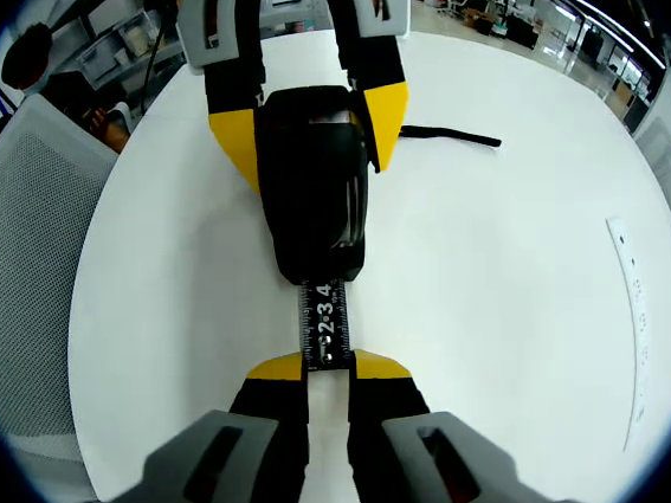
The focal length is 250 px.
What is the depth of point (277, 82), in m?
0.256
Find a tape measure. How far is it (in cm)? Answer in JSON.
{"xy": [323, 321], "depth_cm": 12.0}
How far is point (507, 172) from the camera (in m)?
0.173
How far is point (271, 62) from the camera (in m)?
0.292
